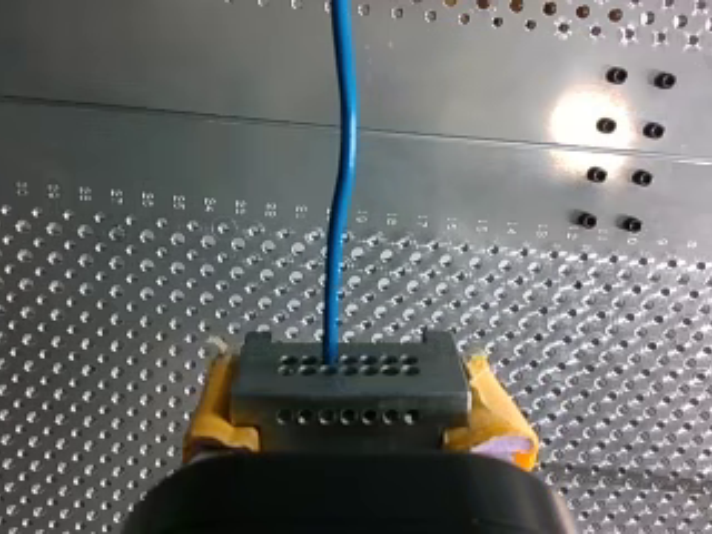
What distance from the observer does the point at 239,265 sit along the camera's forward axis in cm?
44.8

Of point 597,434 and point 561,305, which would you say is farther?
point 597,434

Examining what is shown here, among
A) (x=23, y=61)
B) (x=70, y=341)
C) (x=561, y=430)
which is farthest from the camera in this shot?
(x=561, y=430)

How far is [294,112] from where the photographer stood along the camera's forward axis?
1.382 ft

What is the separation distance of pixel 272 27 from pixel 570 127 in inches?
7.67

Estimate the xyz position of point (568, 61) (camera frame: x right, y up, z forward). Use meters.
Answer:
(0.129, 0.125, 0.418)

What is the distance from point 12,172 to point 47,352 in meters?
0.13

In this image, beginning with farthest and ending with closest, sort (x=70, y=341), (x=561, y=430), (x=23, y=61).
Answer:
(x=561, y=430) → (x=70, y=341) → (x=23, y=61)

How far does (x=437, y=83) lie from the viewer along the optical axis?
41.9cm

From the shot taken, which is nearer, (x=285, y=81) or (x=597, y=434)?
(x=285, y=81)

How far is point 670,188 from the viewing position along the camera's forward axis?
17.42 inches

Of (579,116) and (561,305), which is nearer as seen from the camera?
(579,116)

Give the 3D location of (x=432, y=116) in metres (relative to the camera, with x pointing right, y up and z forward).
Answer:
(0.048, 0.094, 0.425)

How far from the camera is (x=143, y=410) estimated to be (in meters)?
0.47

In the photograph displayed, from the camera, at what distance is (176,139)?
42.4cm

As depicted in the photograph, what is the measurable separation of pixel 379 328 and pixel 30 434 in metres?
0.26

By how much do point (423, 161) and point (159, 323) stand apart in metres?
0.21

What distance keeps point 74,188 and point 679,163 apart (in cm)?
38.8

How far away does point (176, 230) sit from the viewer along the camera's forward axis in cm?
44.0

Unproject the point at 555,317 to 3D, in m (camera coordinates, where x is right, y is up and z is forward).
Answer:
(0.137, -0.035, 0.465)

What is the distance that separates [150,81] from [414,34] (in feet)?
0.54

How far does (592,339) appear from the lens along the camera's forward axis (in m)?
0.47

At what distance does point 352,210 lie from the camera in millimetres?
440
